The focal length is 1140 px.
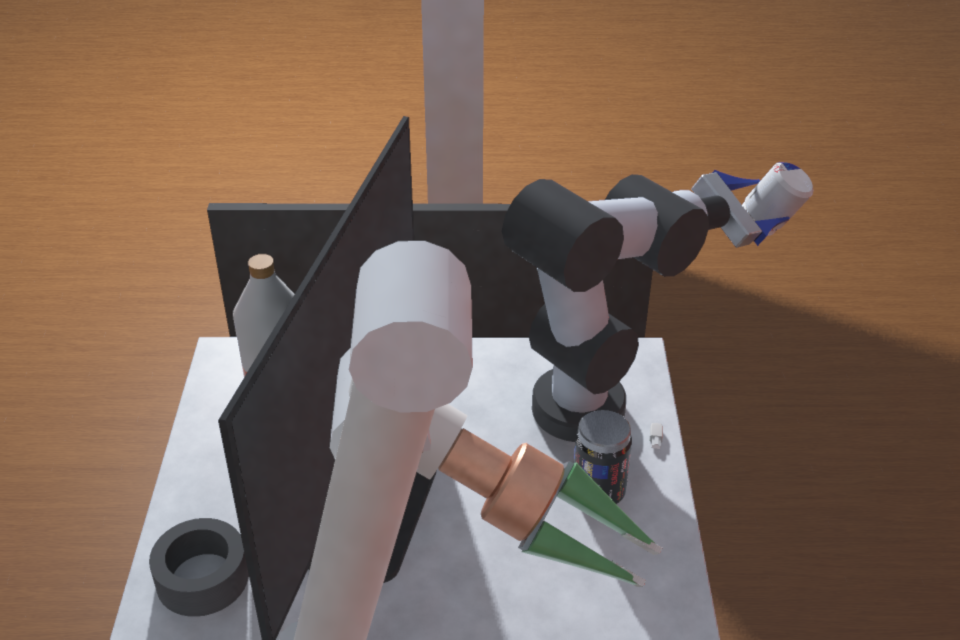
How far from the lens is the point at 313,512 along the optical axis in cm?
130.6

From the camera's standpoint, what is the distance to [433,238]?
1899mm

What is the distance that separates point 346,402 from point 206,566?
21.09 inches

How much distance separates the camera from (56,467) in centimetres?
258.1

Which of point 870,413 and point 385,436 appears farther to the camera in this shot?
point 870,413

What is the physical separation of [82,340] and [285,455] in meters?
1.924

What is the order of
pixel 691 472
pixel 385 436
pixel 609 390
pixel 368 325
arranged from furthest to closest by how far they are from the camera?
pixel 691 472 → pixel 609 390 → pixel 385 436 → pixel 368 325

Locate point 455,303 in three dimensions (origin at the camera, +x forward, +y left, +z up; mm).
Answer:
(834, 18, 12)

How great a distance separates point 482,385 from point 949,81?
3.005 m

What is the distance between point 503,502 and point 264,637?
1.229ft

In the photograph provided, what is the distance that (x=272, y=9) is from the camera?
4.466 meters

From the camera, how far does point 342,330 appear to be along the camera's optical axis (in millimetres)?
1305

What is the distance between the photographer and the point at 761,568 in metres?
2.365

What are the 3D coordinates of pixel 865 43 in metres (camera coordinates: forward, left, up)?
(4.247, -1.435, 1.029)

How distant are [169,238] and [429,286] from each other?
8.515ft

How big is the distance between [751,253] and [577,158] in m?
0.684

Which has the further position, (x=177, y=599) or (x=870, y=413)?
(x=870, y=413)

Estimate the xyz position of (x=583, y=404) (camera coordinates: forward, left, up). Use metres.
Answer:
(1.582, -0.143, -0.117)

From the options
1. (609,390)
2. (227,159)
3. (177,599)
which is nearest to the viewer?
(177,599)

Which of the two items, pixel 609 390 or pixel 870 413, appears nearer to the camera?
pixel 609 390

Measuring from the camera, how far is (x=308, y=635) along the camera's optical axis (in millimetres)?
1064

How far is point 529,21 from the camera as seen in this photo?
4.387 metres

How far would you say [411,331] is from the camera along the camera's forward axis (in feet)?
2.626
